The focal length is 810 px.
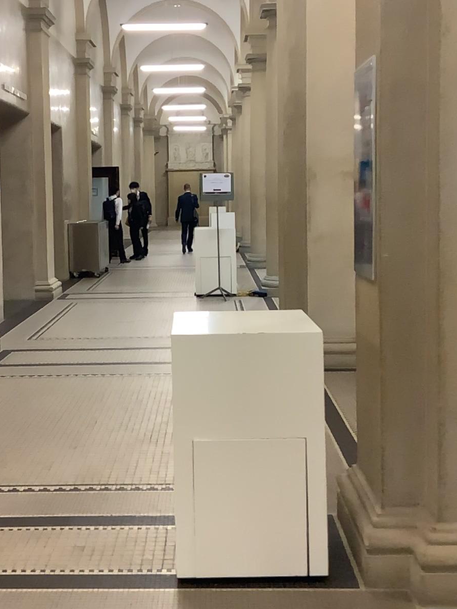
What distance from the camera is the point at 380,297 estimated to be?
3382mm

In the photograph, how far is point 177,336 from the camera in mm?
3308

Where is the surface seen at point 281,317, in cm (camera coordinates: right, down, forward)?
(21, 5, 337)

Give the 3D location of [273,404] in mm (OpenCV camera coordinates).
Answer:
(174, 390, 3255)

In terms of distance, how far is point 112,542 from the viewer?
3641 millimetres

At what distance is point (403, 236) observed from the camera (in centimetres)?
326

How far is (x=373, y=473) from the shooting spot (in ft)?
11.4

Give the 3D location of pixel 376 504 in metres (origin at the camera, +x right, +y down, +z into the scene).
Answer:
(0.59, 0.80, 3.40)

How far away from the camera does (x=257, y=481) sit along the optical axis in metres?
3.28

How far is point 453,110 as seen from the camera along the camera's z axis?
3.07 m

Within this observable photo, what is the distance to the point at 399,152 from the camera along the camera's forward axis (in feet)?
10.5

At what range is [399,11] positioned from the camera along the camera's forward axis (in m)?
3.08
